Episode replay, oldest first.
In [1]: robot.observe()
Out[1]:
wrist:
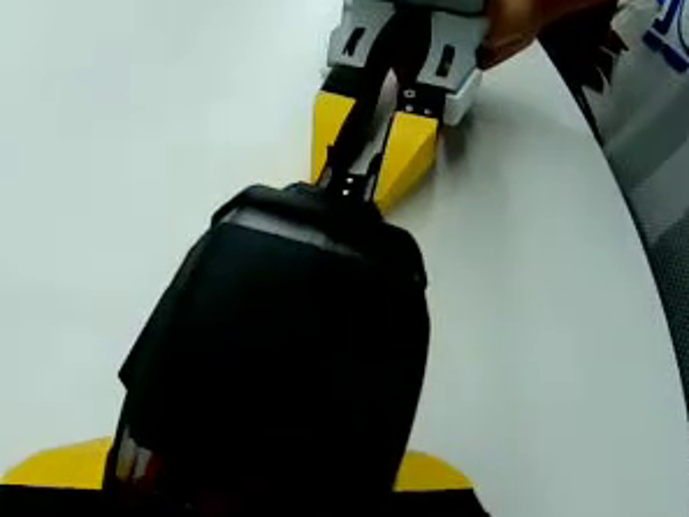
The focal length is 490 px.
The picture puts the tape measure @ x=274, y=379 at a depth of 67mm.
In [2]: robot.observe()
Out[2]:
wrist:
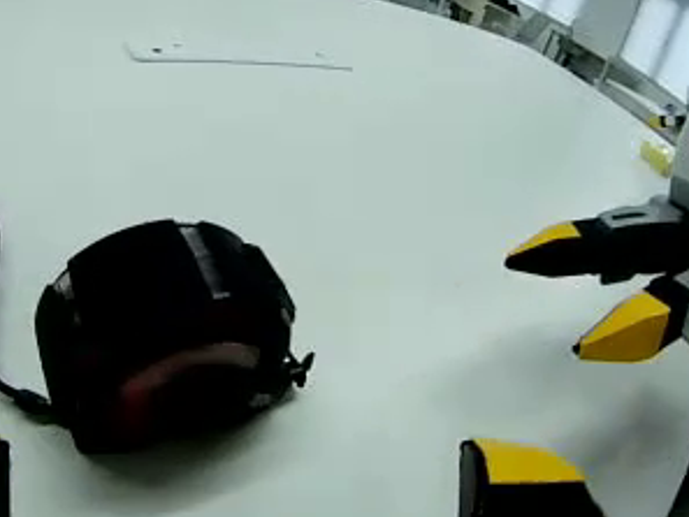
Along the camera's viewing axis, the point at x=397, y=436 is 217mm out.
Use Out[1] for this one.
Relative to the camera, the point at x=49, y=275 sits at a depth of 147mm.
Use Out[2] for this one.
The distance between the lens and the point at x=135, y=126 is 334mm.
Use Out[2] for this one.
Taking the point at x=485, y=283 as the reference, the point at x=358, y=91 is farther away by 219mm.
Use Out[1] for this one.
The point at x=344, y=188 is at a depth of 208mm.
